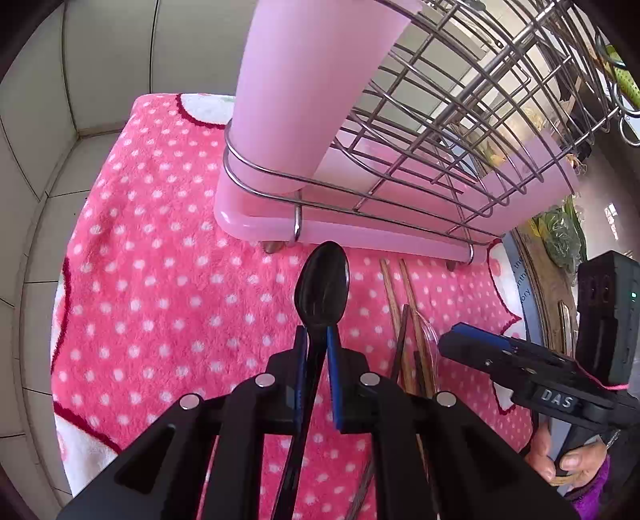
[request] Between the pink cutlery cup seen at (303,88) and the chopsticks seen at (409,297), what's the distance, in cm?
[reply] 17.7
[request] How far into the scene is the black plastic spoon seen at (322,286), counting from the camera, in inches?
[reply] 5.2
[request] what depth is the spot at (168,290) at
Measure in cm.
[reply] 13.2
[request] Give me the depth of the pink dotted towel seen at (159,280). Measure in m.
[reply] 0.132
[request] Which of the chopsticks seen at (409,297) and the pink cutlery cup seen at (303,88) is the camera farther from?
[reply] chopsticks
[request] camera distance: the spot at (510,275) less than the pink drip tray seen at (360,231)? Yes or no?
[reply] no
